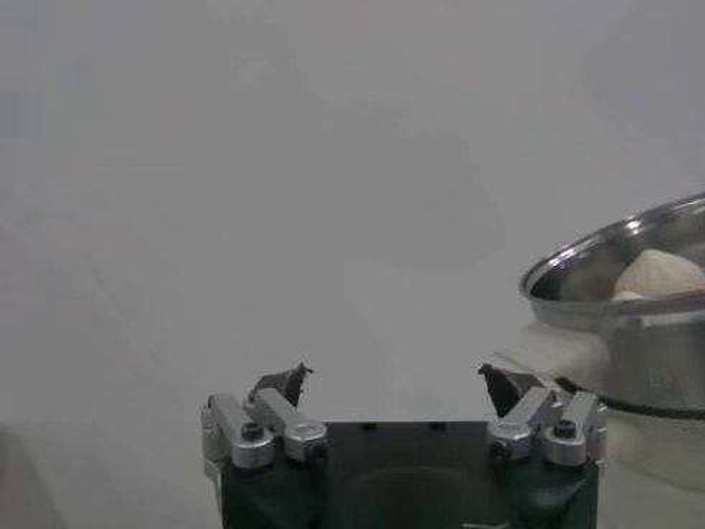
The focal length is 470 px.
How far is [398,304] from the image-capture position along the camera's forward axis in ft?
1.975

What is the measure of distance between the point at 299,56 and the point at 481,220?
29.4 cm

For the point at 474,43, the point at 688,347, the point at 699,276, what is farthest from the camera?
the point at 474,43

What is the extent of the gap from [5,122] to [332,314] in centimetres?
45.2

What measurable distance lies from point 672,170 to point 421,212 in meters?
0.318

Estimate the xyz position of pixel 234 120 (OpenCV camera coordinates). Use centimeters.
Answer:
(-14.0, -17.2, 56.9)

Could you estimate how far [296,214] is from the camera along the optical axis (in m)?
0.586

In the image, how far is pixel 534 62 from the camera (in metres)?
0.552

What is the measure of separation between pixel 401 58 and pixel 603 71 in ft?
0.801

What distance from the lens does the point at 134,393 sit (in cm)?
62.4

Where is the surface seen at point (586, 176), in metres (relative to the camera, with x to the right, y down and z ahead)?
(0.290, -0.109, 0.572)

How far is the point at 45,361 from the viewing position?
618 mm

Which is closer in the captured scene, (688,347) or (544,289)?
(688,347)

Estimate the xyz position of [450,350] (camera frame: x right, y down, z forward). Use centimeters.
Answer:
(12.7, 11.1, 61.1)

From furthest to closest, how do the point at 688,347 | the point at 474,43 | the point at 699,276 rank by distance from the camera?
the point at 474,43 → the point at 699,276 → the point at 688,347

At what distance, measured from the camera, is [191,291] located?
602 mm

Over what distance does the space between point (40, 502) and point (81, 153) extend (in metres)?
0.472

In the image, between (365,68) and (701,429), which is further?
(365,68)

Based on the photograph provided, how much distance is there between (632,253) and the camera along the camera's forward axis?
1.467 ft

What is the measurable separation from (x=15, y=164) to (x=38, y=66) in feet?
0.389

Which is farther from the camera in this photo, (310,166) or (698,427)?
(310,166)

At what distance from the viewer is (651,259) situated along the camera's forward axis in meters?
0.398

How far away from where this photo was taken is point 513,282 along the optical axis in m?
0.596
